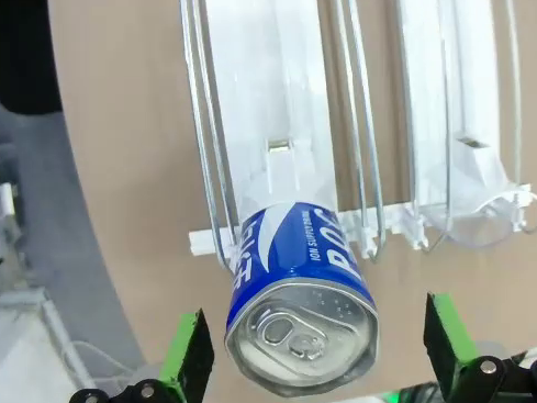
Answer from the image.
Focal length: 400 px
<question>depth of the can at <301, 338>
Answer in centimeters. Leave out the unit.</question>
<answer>12.3</answer>
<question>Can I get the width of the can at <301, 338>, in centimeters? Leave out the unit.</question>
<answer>4.6</answer>
